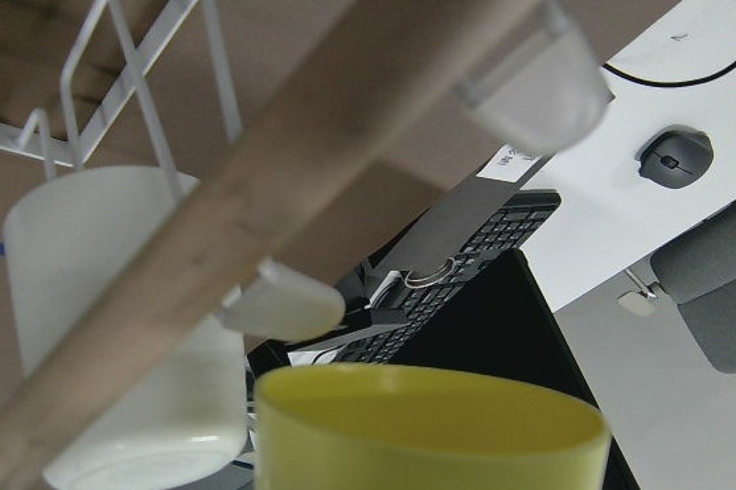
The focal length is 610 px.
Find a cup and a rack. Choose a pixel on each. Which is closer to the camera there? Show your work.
Cup: pixel (407, 478), depth ≈ 8.4 cm
Rack: pixel (431, 16), depth ≈ 5.8 cm
Comparison: 5.8 < 8.4
Closer: rack
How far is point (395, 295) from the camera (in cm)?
74.0
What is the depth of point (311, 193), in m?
0.071
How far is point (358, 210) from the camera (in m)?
0.398
